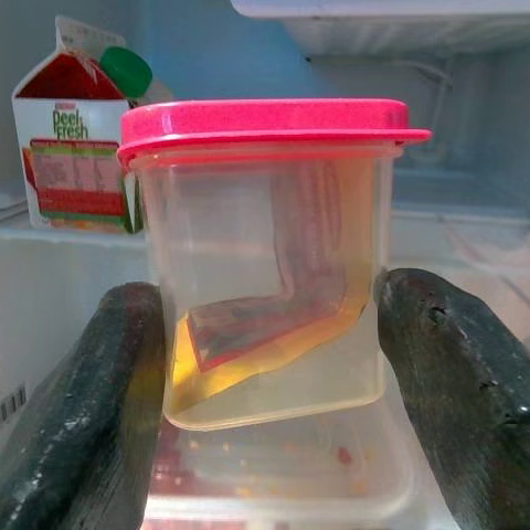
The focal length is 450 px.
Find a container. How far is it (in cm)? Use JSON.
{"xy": [266, 192], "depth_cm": 9.7}
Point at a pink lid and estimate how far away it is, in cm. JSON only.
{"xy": [224, 120], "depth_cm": 8.6}
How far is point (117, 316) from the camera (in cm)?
8.1
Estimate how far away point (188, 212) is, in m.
0.097
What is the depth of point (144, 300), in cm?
9.3
